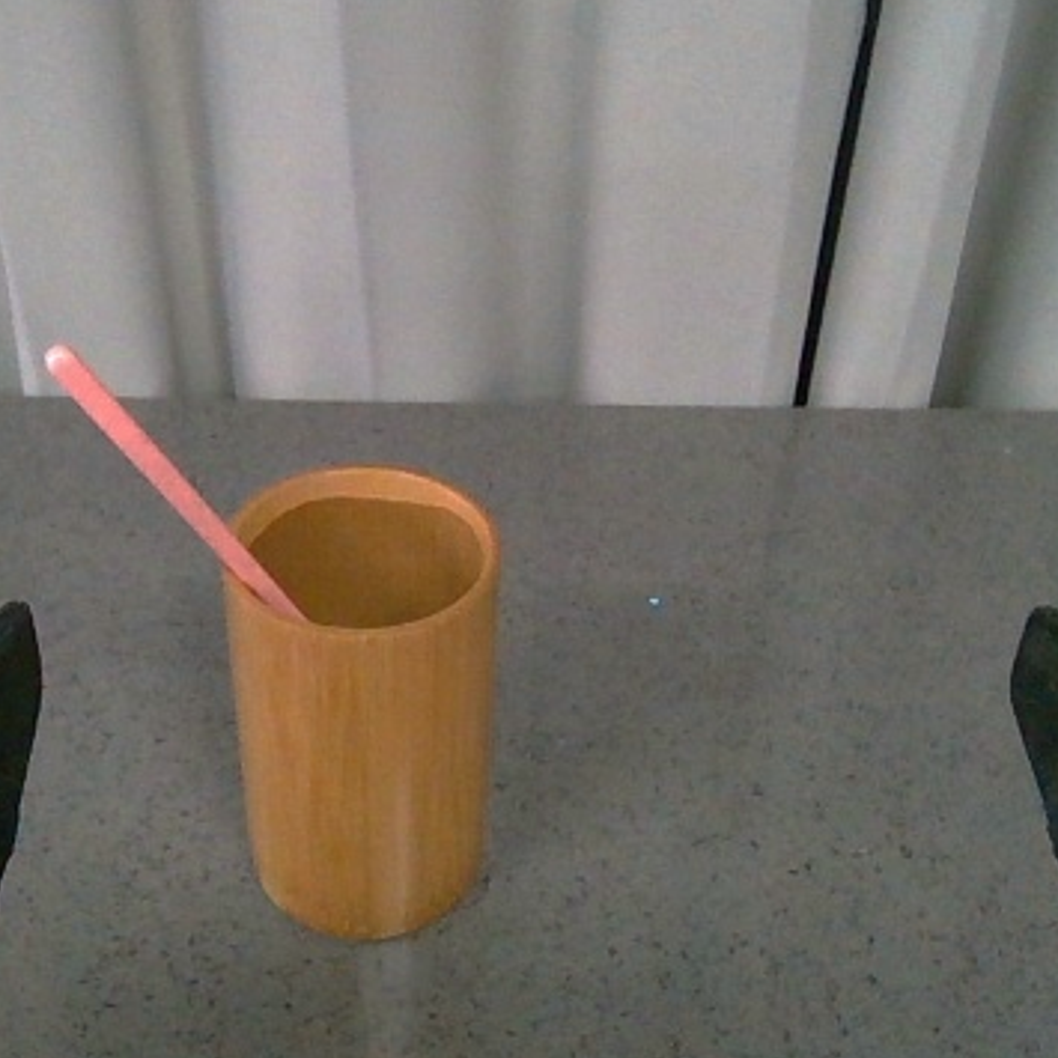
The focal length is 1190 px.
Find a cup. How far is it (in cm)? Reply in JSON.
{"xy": [362, 698], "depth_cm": 31.9}
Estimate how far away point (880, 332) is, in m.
0.627
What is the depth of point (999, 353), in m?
0.655
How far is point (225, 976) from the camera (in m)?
0.363
